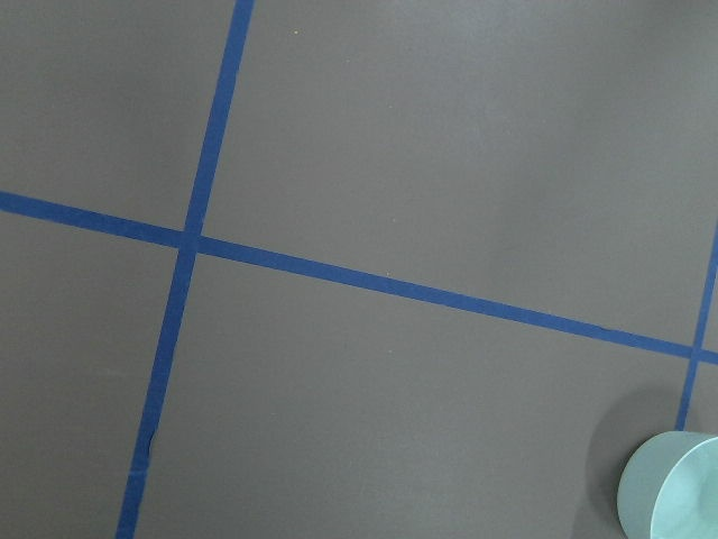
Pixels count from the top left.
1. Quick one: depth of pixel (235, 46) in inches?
About 11.9 inches from the camera.
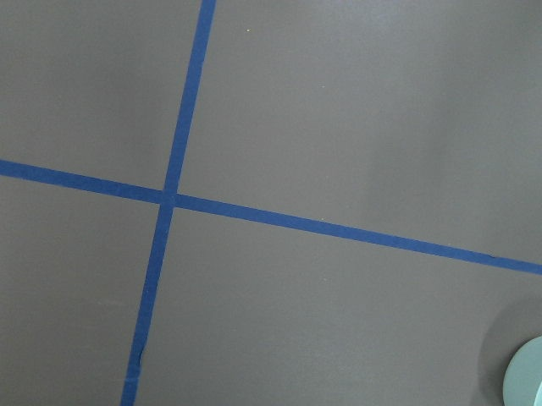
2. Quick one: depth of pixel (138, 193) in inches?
About 11.1 inches from the camera.
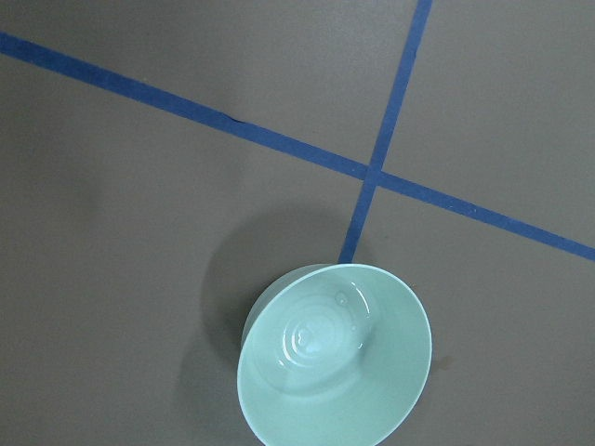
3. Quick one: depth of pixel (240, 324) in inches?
About 10.6 inches from the camera.
